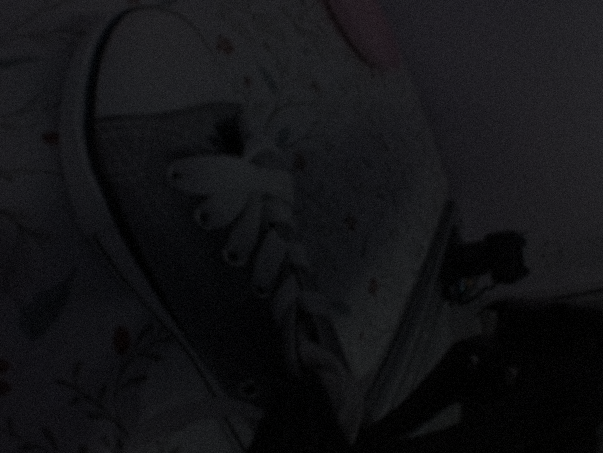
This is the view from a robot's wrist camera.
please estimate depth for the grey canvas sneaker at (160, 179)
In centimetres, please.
9.1

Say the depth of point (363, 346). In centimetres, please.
24.7

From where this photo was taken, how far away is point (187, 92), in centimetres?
10.2

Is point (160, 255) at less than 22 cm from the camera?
yes

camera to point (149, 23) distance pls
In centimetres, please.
9.4

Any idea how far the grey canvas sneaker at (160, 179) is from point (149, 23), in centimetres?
6.2

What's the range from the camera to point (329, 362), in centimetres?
9.1

